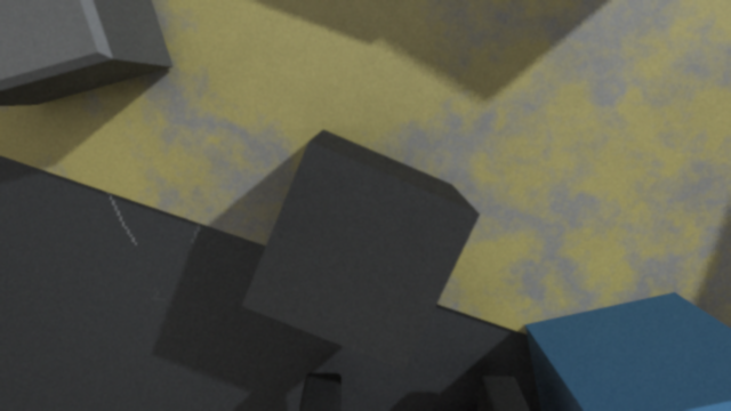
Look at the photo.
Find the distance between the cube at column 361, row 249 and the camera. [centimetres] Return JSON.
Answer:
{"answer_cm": 10.1}
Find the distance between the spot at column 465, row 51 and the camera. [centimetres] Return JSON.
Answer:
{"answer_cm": 12.6}
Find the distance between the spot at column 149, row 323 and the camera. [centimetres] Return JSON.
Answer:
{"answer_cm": 14.1}
